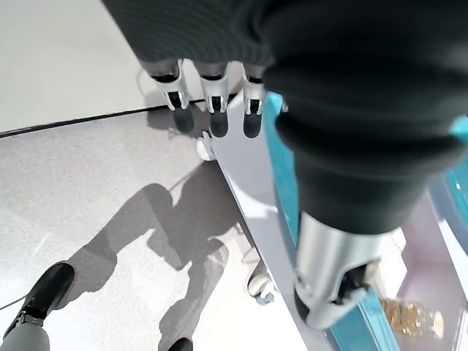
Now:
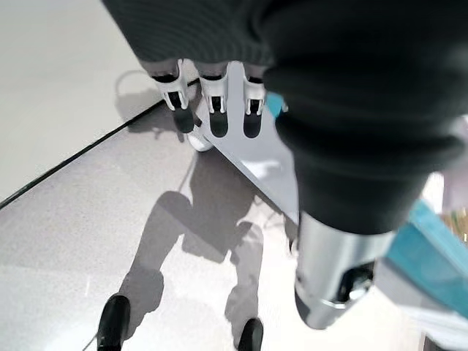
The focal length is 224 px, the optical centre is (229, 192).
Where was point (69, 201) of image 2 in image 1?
[62, 157]
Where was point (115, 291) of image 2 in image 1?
[65, 258]
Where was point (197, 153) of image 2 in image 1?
[200, 160]
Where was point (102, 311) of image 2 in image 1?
[43, 273]
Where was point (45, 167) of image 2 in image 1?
[55, 118]
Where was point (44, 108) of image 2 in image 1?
[77, 69]
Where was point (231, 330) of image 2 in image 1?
[159, 342]
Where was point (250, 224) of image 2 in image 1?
[220, 245]
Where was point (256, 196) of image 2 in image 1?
[238, 224]
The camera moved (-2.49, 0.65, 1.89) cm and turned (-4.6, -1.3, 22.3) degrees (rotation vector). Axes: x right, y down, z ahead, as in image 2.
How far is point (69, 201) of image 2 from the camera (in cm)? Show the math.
Match in image 1: (62, 157)
Lens distortion: too large to triangulate
Estimated depth ≈ 61.6 cm
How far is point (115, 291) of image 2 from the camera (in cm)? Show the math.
Match in image 1: (65, 258)
Lens distortion: small
Without the rotation = (65, 258) rotated by (4.6, 1.3, -22.3) degrees = (109, 292)
Shift in x = 109 − 115 = -6 px, too small to triangulate
Estimated depth ≈ 61.2 cm
